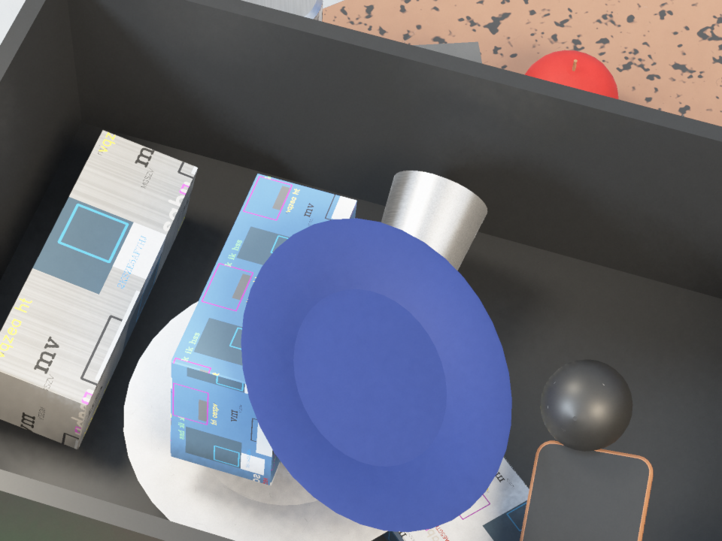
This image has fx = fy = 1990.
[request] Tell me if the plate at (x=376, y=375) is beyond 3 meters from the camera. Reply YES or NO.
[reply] NO
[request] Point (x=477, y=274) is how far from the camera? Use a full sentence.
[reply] Measured from the camera, point (x=477, y=274) is 1.43 meters away.
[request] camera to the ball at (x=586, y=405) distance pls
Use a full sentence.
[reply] The ball at (x=586, y=405) has a depth from the camera of 1.20 meters.
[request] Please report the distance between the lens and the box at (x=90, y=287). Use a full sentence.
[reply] The distance between the lens and the box at (x=90, y=287) is 1.33 meters.
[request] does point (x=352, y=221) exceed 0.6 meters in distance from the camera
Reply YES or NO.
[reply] YES
